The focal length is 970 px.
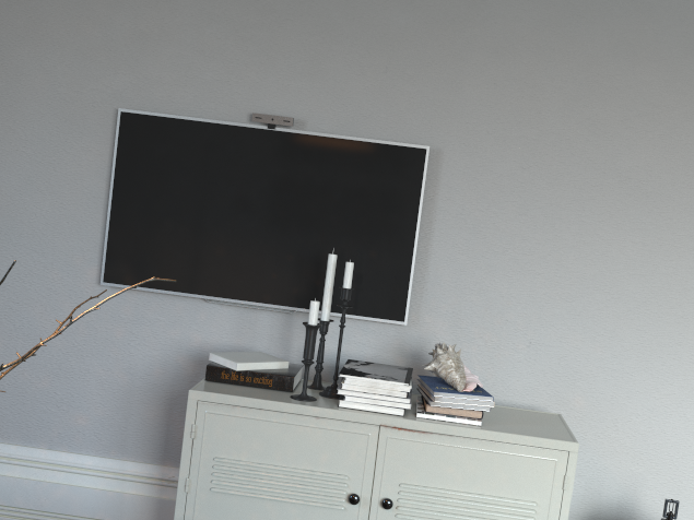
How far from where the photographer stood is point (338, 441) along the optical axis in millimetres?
2833

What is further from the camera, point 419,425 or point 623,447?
point 623,447

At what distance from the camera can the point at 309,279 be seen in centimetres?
329

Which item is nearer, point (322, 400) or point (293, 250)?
point (322, 400)

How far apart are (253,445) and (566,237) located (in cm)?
126

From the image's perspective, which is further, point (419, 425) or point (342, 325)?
point (342, 325)

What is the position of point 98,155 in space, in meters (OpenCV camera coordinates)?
(-0.85, -0.36, 3.37)

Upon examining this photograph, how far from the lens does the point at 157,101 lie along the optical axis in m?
3.34

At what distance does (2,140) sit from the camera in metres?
3.39

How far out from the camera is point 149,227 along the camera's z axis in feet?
10.9

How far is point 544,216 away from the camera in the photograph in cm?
325

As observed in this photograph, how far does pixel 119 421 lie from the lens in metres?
3.42

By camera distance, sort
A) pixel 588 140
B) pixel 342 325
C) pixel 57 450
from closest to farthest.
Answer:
pixel 342 325, pixel 588 140, pixel 57 450

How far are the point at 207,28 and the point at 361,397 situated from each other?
54.0 inches

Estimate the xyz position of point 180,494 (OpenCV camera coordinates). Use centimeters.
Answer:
(-49, 70, 288)

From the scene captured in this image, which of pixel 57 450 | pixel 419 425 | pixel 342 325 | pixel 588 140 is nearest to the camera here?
pixel 419 425

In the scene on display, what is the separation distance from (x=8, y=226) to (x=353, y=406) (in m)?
1.43

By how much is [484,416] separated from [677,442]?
76 cm

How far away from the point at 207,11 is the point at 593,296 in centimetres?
163

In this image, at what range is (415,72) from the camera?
3.26 meters

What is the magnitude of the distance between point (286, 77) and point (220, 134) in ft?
0.98

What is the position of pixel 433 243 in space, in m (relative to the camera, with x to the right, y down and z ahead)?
(0.29, -0.06, 3.29)

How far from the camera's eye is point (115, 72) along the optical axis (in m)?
3.34
